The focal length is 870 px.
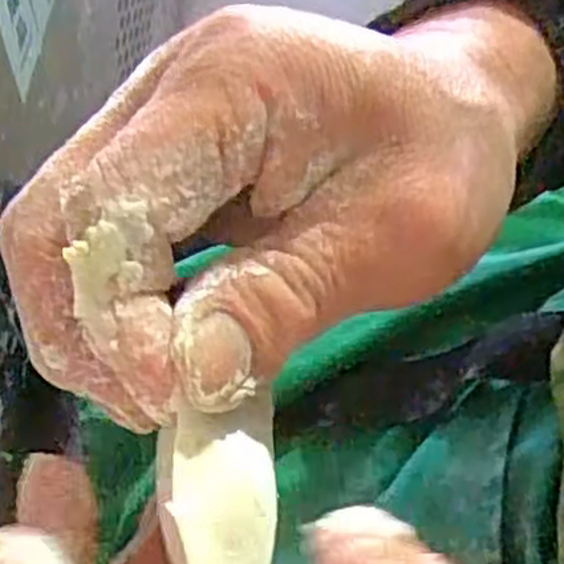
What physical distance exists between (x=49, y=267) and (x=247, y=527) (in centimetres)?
6.4

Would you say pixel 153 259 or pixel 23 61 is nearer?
pixel 153 259

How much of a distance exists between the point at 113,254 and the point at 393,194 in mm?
57

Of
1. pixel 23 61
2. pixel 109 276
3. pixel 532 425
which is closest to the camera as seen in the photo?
pixel 109 276

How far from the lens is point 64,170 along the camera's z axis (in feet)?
0.588

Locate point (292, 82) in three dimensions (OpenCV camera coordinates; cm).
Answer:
(0.2, -3.9, 16.7)

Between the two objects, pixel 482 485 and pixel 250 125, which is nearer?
pixel 250 125

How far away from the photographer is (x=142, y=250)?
16.1cm

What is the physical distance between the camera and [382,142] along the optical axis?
0.177 metres

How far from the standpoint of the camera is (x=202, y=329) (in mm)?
164

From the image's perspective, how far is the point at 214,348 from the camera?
0.162 meters

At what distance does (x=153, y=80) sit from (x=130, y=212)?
38mm

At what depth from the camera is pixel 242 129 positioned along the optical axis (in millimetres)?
164

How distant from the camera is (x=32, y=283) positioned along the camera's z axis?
0.580 ft

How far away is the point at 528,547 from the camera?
0.313m

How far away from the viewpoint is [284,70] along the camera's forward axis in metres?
0.167

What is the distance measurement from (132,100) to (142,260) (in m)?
0.042

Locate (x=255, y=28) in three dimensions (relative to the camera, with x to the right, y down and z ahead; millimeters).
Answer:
(-5, -50, 170)

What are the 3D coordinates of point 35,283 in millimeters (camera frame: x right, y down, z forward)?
(-51, 0, 177)

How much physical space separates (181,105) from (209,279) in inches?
1.34

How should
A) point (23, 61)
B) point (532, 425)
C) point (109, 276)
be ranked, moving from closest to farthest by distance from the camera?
point (109, 276), point (532, 425), point (23, 61)

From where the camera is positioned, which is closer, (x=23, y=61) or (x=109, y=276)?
(x=109, y=276)
